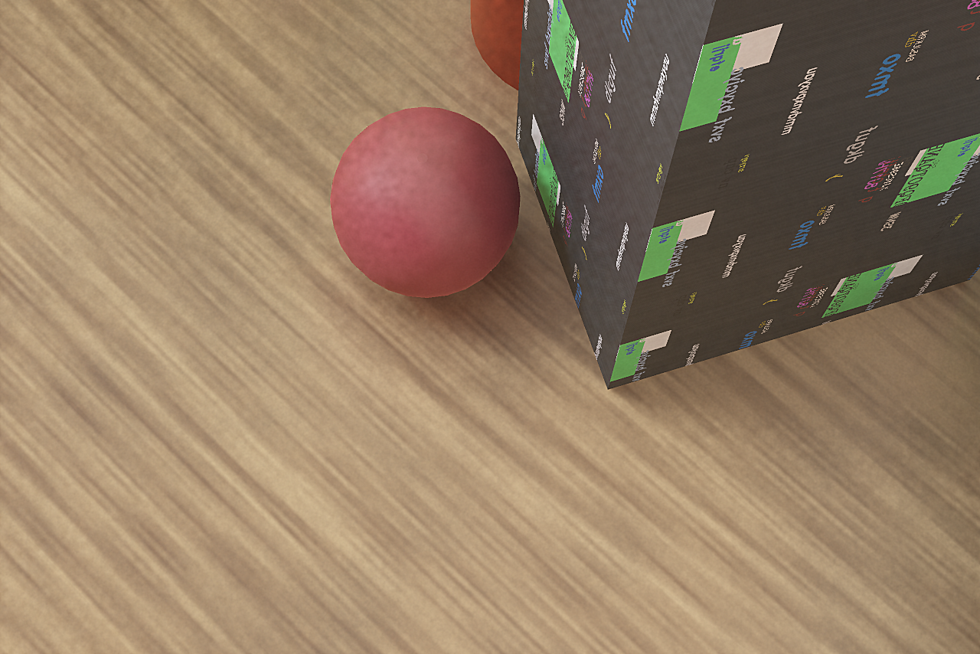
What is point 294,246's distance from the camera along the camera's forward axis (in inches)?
12.53

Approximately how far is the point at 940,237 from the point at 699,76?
4.49 inches

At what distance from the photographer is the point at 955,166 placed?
0.248m

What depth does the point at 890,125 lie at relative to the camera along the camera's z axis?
222 millimetres

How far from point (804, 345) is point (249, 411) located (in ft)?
0.396

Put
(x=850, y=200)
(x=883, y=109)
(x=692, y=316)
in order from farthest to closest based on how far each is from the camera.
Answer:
1. (x=692, y=316)
2. (x=850, y=200)
3. (x=883, y=109)

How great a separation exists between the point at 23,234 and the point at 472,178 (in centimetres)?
10.7

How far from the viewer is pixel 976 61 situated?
0.689 ft

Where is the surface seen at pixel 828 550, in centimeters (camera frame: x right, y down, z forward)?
(7.0, 4.6, 29.5)

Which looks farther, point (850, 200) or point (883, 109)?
point (850, 200)

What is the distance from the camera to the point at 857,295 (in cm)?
30.0

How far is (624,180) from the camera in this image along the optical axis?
23.9cm

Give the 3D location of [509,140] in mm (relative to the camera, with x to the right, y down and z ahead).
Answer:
(4, -43, 328)

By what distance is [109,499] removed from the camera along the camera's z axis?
0.974 ft

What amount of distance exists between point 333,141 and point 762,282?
0.359ft

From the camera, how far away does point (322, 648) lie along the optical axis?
28.6 centimetres

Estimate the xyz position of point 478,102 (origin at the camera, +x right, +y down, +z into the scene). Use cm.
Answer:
(-0.3, -5.2, 33.2)

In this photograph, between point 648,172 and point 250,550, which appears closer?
point 648,172

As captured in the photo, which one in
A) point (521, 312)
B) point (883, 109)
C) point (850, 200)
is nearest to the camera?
point (883, 109)

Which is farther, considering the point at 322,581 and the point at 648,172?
the point at 322,581

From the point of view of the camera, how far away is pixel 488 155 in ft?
0.945

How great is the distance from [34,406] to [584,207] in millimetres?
125

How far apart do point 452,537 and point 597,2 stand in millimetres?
121
